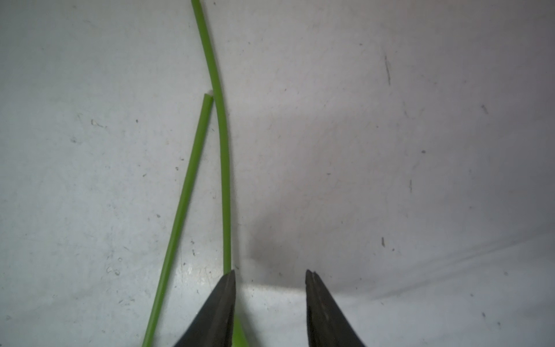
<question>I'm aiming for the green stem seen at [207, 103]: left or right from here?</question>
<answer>Left</answer>
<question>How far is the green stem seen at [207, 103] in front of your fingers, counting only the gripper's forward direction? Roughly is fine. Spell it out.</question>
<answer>Five centimetres</answer>
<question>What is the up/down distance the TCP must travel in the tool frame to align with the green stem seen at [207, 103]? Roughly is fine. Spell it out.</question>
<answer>Seven centimetres up</answer>
